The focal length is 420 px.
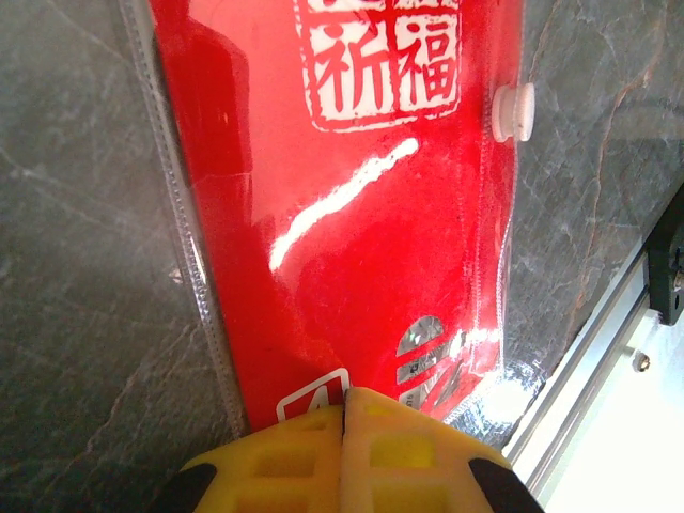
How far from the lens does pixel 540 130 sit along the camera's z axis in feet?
0.416

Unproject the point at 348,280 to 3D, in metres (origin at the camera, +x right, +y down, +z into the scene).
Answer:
(0.002, 0.005, 0.085)

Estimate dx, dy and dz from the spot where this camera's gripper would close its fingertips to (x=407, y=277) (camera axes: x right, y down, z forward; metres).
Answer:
(0.015, -0.030, 0.001)

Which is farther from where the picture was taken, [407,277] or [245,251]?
[407,277]

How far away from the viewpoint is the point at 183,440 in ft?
0.245

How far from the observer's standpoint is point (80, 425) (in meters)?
0.064

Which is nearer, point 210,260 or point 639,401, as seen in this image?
point 210,260

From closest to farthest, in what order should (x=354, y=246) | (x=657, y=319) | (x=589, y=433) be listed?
(x=354, y=246), (x=589, y=433), (x=657, y=319)

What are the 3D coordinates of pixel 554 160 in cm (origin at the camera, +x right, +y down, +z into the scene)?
(7.1, -3.2, 13.6)

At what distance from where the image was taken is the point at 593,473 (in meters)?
0.234

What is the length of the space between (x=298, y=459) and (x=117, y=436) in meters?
0.030

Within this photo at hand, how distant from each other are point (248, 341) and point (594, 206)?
0.150 metres

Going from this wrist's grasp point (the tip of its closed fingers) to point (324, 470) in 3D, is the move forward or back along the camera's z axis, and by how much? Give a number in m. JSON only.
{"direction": "back", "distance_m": 0.030}

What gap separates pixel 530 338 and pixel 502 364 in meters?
0.018

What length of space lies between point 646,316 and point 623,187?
0.104 meters

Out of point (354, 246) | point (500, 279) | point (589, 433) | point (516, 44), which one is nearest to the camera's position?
point (354, 246)

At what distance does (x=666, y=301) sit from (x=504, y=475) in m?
0.240

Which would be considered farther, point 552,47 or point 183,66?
point 552,47

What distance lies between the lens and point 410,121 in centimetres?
8.2

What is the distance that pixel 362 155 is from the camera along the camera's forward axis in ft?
0.257

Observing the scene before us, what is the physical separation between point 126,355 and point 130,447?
0.017 metres

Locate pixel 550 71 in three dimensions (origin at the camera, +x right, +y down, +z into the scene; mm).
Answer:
(64, -55, 124)

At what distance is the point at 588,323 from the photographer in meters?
0.184

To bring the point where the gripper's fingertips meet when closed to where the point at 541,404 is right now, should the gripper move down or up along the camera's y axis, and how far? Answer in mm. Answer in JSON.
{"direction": "down", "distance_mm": 25}

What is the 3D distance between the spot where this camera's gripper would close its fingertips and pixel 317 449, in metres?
0.025

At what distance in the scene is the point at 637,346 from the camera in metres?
0.238

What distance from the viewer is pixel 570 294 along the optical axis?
0.165m
